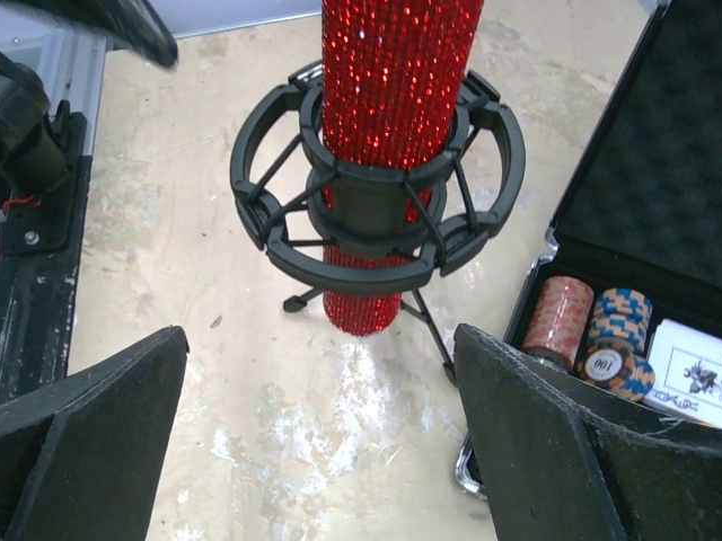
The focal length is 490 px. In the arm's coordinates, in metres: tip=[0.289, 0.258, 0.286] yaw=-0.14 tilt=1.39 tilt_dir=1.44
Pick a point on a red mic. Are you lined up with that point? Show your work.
Red mic: pixel (397, 42)
Going straight down, the gripper lands at: (345, 504)
Offset right in the picture ≈ 0.025 m
Offset up in the picture ≈ 0.049 m
Picture right, in the arm's axes = (cos(yaw), sin(yaw)) = (cos(-0.14), sin(-0.14)) = (0.990, -0.140)
Picture up, in the arm's axes = (-sin(yaw), cos(yaw)) = (0.140, 0.990)
Move = offset right × picture right + offset up × picture up = 0.025 × (0.990, -0.140) + 0.049 × (0.140, 0.990) = (0.032, 0.045) m
Goal = tip + move = (0.289, 0.258) + (0.032, 0.045) = (0.321, 0.303) m
Distance to move = √(0.032² + 0.045²) = 0.055 m
Lined up (within 0.02 m)? 0.055 ≥ 0.02, so no
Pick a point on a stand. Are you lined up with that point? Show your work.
Stand: pixel (297, 301)
Going straight down, the gripper lands at: (345, 504)
Offset right in the picture ≈ -0.038 m
Offset up in the picture ≈ 0.168 m
Picture right, in the arm's axes = (cos(yaw), sin(yaw)) = (cos(-0.14), sin(-0.14)) = (0.990, -0.140)
Picture up, in the arm's axes = (-sin(yaw), cos(yaw)) = (0.140, 0.990)
Move = offset right × picture right + offset up × picture up = -0.038 × (0.990, -0.140) + 0.168 × (0.140, 0.990) = (-0.014, 0.172) m
Goal = tip + move = (0.289, 0.258) + (-0.014, 0.172) = (0.275, 0.430) m
Distance to move = √((-0.014)² + 0.172²) = 0.173 m
Lined up (within 0.02 m)? 0.173 ≥ 0.02, so no
